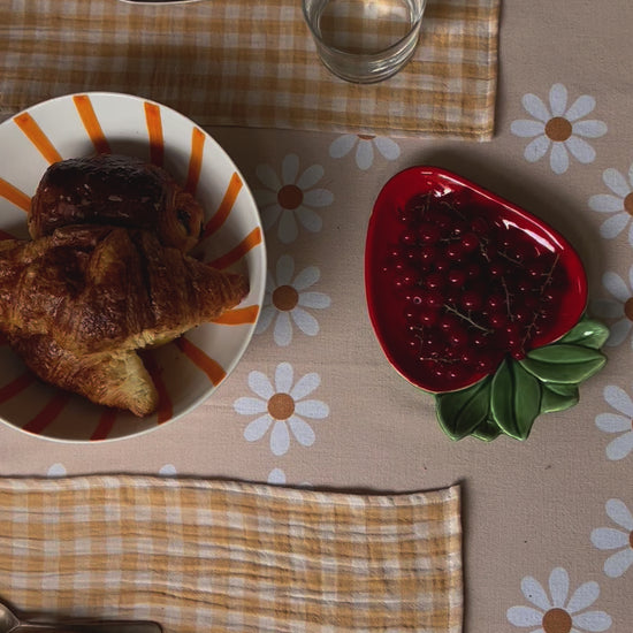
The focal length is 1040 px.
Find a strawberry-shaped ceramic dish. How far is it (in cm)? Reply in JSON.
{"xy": [478, 303], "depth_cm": 65.3}
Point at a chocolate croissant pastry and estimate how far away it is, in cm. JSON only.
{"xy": [115, 198], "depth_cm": 63.3}
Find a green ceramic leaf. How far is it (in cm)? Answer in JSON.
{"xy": [563, 363], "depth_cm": 67.4}
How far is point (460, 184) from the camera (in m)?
0.682
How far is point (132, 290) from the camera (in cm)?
60.9
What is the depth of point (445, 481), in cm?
69.3
